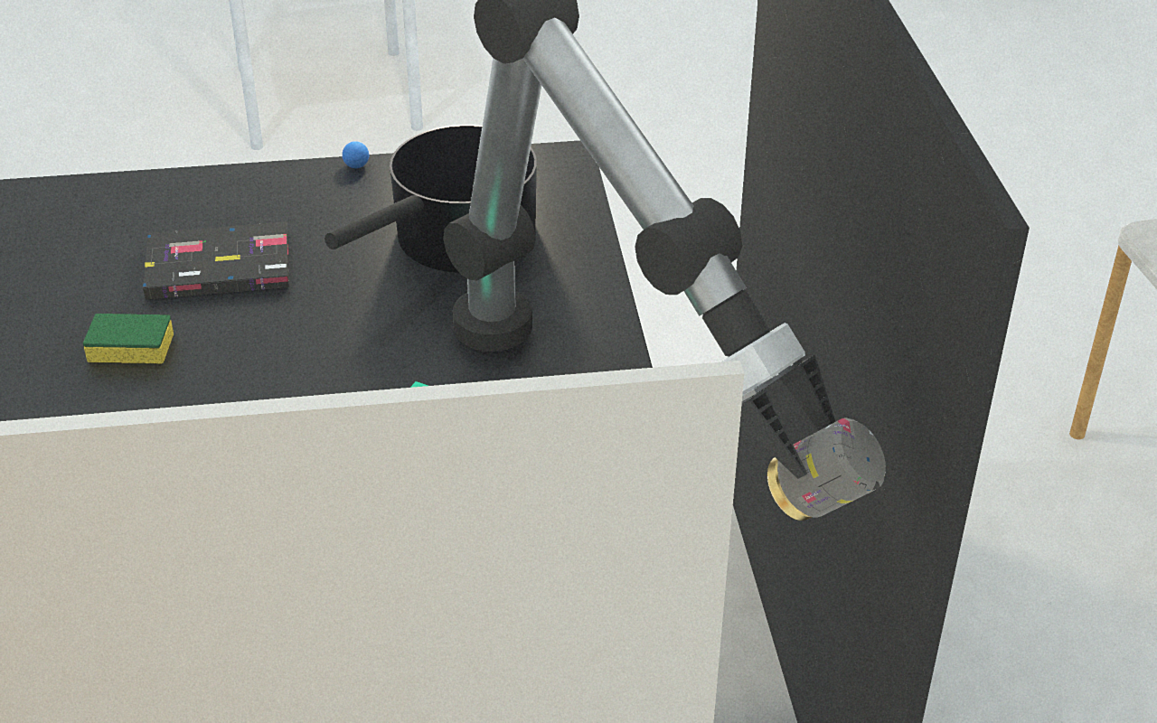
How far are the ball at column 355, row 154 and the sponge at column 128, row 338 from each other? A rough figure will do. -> approximately 0.5 m
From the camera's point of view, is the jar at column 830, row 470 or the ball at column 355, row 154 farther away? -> the ball
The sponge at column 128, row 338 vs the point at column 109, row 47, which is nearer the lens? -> the sponge at column 128, row 338
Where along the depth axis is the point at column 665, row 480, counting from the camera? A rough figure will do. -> approximately 1.6 m
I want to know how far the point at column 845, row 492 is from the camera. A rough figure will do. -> approximately 1.7 m
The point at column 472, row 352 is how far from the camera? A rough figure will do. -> approximately 2.1 m
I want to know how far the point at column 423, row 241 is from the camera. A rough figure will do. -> approximately 2.2 m
